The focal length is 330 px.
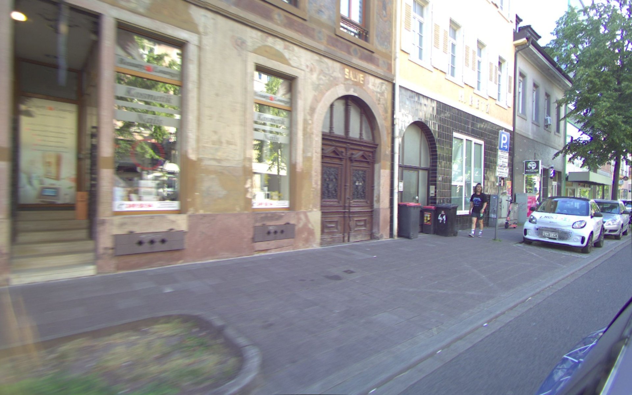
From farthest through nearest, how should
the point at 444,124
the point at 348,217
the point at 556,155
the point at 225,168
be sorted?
the point at 556,155 → the point at 444,124 → the point at 348,217 → the point at 225,168

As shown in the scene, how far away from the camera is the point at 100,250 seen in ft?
16.1

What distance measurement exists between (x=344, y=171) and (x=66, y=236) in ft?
19.9

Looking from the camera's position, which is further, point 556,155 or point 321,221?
point 556,155

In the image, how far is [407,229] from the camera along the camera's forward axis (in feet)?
32.5

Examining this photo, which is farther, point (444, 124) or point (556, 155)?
point (556, 155)

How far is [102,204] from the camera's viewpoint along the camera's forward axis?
495cm

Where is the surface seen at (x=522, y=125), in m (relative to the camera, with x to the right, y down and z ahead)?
(10.86, -3.38, 16.86)

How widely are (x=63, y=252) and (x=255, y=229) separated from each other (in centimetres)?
313

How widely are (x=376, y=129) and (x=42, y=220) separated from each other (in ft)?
25.7

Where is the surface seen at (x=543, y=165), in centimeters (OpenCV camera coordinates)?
(1186, -138, 1669)

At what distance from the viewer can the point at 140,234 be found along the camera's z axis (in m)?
5.24

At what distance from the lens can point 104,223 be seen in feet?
16.1

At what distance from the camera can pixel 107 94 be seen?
16.3 ft

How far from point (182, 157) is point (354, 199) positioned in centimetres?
480

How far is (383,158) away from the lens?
9456 millimetres

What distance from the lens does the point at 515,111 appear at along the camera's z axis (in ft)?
53.3

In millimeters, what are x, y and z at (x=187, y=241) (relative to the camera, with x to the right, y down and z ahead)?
(-2191, 805, 5761)

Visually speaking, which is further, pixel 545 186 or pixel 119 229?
pixel 545 186

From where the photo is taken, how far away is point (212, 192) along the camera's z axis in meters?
6.08

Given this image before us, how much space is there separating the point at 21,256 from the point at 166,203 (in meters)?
2.04

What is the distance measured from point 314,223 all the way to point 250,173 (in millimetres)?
1872

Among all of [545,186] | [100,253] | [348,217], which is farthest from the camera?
[545,186]
